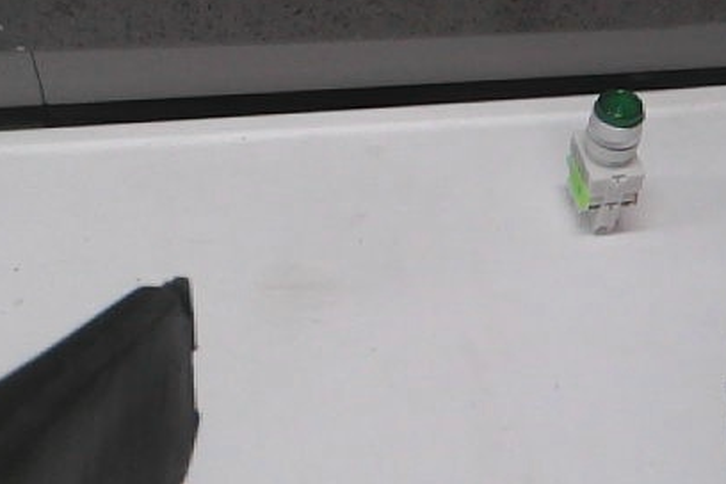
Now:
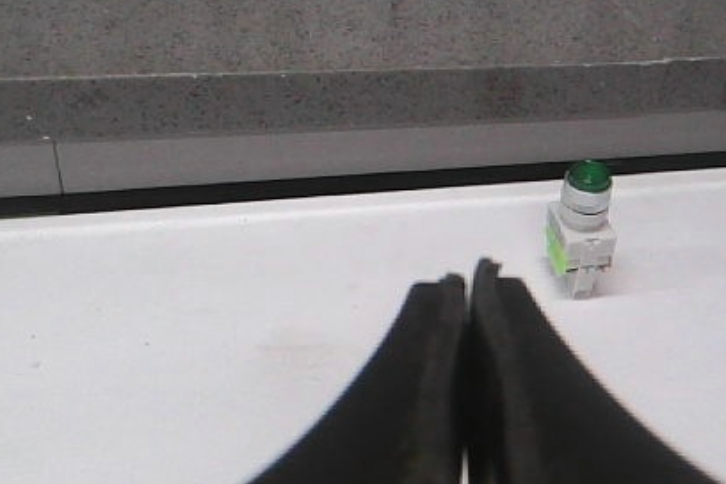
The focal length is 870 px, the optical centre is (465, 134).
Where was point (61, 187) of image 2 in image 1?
[42, 98]
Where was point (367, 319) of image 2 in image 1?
[374, 253]
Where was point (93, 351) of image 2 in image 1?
[81, 286]
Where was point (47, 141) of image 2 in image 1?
[22, 51]
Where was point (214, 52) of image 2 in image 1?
out of view
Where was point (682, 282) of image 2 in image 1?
[711, 215]
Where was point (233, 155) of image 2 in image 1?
[229, 66]
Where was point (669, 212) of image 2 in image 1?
[701, 134]
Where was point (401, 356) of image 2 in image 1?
on the gripper
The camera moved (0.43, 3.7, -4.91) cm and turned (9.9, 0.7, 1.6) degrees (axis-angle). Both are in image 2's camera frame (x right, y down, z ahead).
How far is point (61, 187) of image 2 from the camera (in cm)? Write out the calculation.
Same point in image 1: (42, 98)
Lens distortion: small
Without the rotation = (42, 98) rotated by (-9.9, -0.7, -1.6) degrees = (26, 261)
Shift in y = 261 - 187 = 74 px
Pixels from centre = 261 - 134 = 127 px
Depth = (focal length * move down - pixels from centre * move ahead) / shift = (870 * 3.7 - 127 * (-4.91)) / 74 = (3219 - (-623.57)) / 74 = 3842.57 / 74 = 51.9 cm
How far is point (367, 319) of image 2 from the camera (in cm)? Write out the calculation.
Same point in image 1: (374, 253)
Lens distortion: small
Without the rotation = (374, 253) rotated by (-9.9, -0.7, -1.6) degrees = (365, 415)
Shift in y = 415 - 319 = 96 px
Pixels from centre = 415 - 134 = 281 px
Depth = (focal length * move down - pixels from centre * move ahead) / shift = (870 * 3.7 - 281 * (-4.91)) / 96 = (3219 - (-1379.71)) / 96 = 4598.71 / 96 = 47.9 cm
